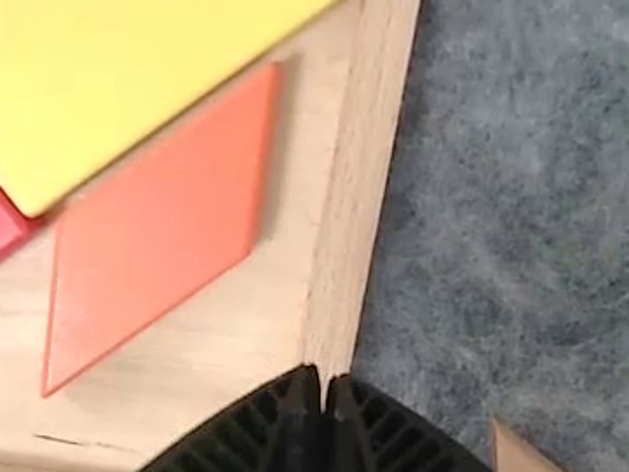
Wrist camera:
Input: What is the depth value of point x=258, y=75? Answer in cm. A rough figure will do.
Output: Depth: 15 cm.
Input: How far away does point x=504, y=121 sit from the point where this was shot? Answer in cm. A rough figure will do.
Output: Around 15 cm.
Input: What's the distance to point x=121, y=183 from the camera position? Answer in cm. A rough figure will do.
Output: It's 15 cm away.
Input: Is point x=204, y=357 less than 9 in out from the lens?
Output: yes
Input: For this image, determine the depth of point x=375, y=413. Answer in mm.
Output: Estimated at 123 mm.
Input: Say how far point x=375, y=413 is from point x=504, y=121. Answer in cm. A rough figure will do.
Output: They're about 6 cm apart.
